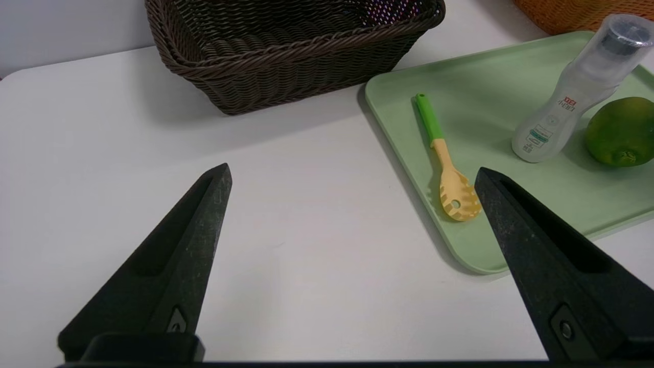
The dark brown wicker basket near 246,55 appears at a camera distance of 11.7 inches.
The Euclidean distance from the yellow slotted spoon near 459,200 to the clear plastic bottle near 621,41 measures 6.7 inches.
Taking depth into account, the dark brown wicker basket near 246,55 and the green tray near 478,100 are 11.3 inches apart.
